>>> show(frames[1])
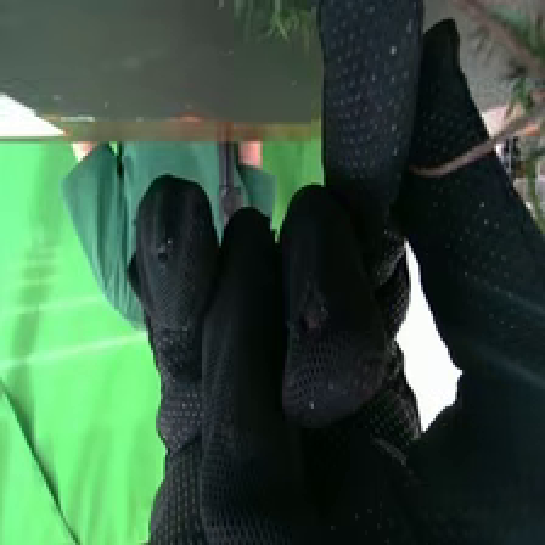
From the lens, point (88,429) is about 1.068 m away.
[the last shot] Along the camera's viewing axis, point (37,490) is 1.003 m out.
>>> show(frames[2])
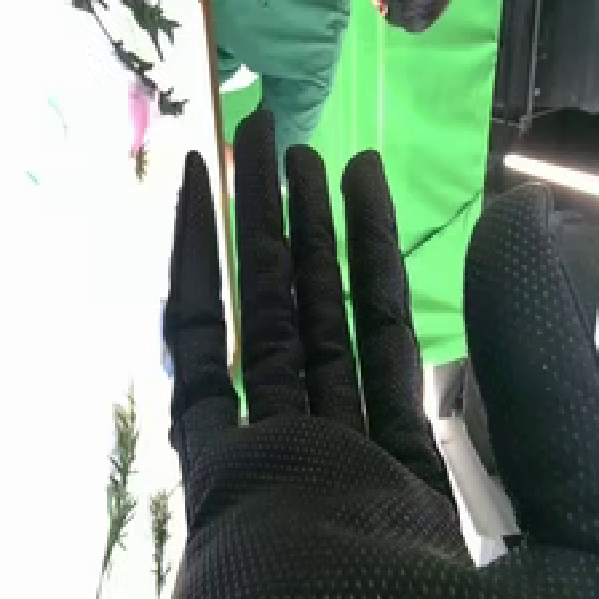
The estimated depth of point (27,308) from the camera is 0.136 m.
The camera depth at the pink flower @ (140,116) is 0.231 m.
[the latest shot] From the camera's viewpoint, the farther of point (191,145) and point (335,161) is point (335,161).
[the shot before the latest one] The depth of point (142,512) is 1.175 m.
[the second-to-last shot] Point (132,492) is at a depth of 1.158 m.
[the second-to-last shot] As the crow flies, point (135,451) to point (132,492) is 0.102 m.
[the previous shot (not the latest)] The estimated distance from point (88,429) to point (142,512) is 0.303 m.
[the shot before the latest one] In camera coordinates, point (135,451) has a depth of 1.153 m.
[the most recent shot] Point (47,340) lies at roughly 0.144 m from the camera.
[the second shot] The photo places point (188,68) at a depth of 0.341 m.
